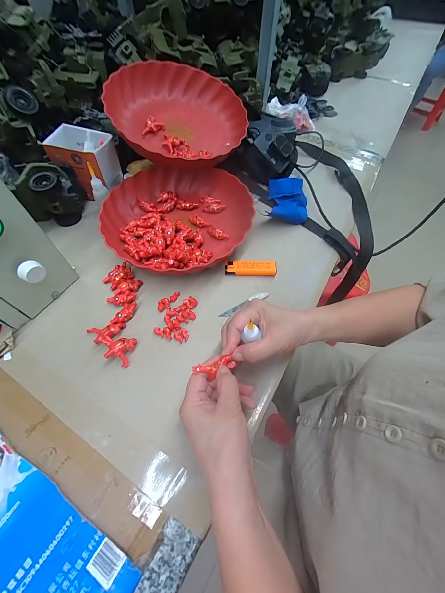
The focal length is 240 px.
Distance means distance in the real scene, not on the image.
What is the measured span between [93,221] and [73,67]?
1.040 ft

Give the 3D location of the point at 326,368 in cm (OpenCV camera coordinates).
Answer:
(20.0, 13.9, 46.3)

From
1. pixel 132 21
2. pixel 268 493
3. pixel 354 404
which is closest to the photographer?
pixel 354 404

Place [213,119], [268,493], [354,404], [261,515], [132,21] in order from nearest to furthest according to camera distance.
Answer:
1. [261,515]
2. [354,404]
3. [268,493]
4. [213,119]
5. [132,21]

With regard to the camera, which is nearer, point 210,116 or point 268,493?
point 268,493

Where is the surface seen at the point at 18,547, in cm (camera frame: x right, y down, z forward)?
(-18.4, 22.6, 21.7)

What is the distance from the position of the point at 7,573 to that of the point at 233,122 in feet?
2.23

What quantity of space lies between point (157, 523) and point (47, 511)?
10.5 centimetres

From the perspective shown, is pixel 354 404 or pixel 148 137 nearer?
pixel 354 404

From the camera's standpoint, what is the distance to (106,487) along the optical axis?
24.3 cm

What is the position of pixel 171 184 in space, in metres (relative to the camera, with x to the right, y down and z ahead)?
(-0.097, -0.214, 0.459)

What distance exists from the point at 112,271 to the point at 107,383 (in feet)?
0.55

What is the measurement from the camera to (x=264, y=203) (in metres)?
0.48

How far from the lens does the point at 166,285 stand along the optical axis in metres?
0.37

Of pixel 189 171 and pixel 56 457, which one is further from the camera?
pixel 189 171

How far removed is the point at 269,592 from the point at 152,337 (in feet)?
0.84

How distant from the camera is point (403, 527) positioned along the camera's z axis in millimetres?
148

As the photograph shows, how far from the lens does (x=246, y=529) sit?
188 mm

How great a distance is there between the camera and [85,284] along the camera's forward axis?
37.8cm

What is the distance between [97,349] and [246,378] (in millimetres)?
196

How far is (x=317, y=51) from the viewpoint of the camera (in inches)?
31.59

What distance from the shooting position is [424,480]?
15.5cm

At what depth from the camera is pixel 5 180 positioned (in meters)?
0.45
